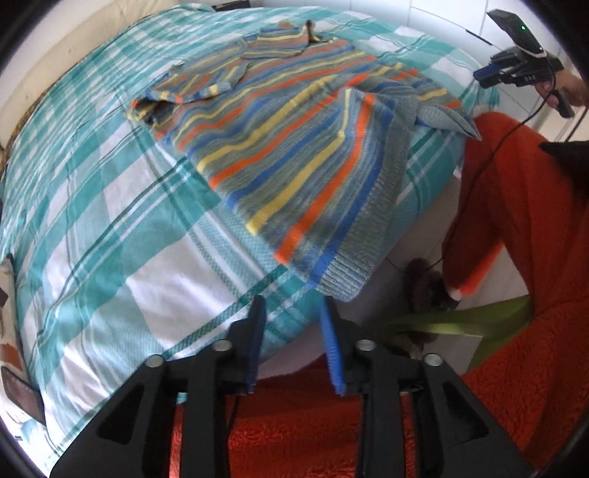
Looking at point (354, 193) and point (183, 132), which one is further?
point (183, 132)

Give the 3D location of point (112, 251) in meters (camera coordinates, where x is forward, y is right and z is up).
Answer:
(0.195, -0.199, -0.009)

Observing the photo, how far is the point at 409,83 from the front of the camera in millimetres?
237

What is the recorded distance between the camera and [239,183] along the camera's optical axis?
7.35 inches

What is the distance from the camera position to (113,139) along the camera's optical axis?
286mm

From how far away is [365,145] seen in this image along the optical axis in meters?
0.185

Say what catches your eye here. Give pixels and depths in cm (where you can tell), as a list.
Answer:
- striped sweater [295, 147]: 19.8 cm
- bed [122, 235]: 20.1 cm
- orange fleece [515, 221]

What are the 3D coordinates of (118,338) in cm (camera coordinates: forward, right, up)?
(14.2, -15.1, -8.4)

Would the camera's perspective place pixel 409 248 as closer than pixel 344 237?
No

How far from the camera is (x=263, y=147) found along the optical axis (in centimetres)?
20.4

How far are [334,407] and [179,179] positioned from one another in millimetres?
263

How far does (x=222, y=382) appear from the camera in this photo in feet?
0.207

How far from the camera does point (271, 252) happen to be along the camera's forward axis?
0.544ft

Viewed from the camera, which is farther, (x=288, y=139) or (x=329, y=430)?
(x=288, y=139)

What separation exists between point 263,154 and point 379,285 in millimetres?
513

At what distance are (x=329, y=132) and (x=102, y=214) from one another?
0.292 m

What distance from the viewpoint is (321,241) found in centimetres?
16.4

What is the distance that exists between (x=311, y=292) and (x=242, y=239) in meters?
0.066
